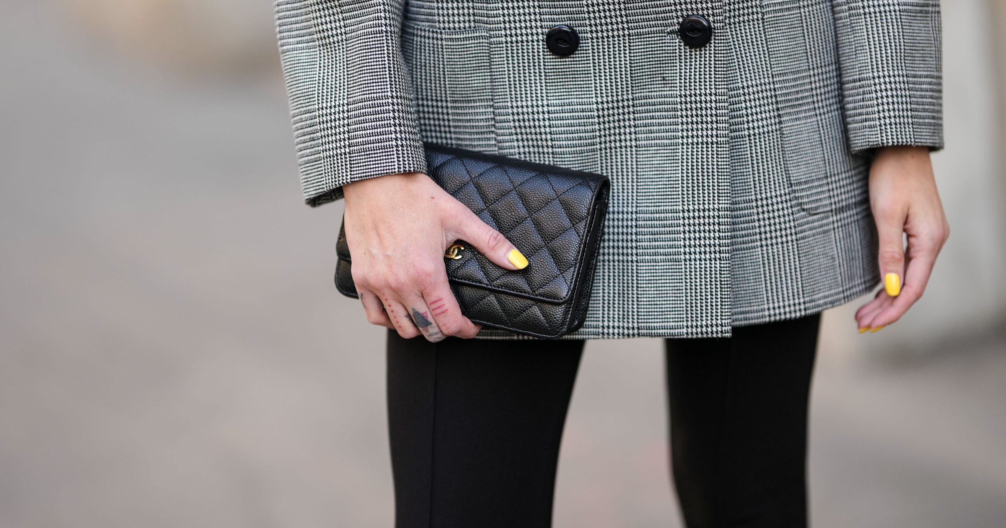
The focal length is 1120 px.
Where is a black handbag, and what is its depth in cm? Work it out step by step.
Position in the image: (532, 227)
Opposite edges: (343, 225), (593, 268)
Size in the image = √((593 - 343)² + (268 - 225)²) = 254 px
True size ≈ 18.4 cm
Depth = focal length · true size / size in the image = 1120 · 18.4 / 254 = 81.1 cm
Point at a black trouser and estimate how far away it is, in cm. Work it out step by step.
Position in the image: (523, 412)
Opposite edges: (390, 433), (804, 421)
Size in the image = √((804 - 390)² + (433 - 421)²) = 414 px
True size ≈ 32.4 cm
Depth = focal length · true size / size in the image = 1120 · 32.4 / 414 = 87.7 cm
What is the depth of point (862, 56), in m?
0.874
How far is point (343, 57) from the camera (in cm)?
81.5
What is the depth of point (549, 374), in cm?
86.9
